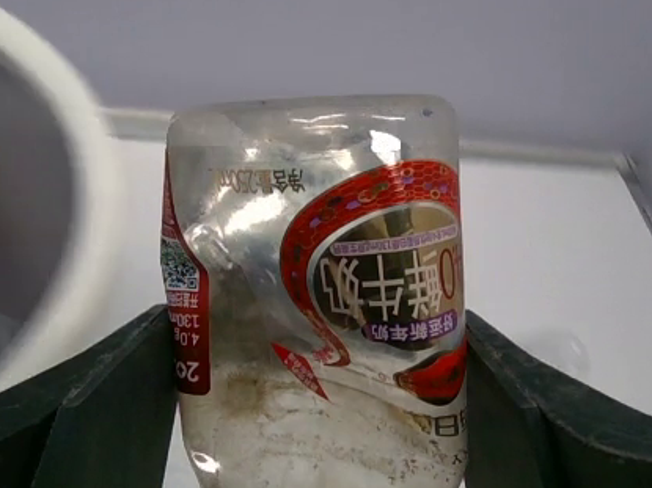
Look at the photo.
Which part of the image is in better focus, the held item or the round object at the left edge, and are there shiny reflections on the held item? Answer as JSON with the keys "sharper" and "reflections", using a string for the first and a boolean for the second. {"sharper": "held item", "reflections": true}
Tell me the distance from the camera to the spot at (197,416). Answer in a sentence. Relative to the camera, the spot at (197,416) sits at a depth of 12.5 centimetres.
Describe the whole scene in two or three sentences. A crumpled, see-through container with red, white and purple printing is held upside down between two dark gripper fingers. Behind it is a flat white surface with a pale rim, set against a plain greyish wall. Part of a blurry, round white object shows at the left edge.
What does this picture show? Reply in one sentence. A gripper's dark jaws hold an upside-down, translucent plastic container with a red printed label and Chinese text above a white surface.
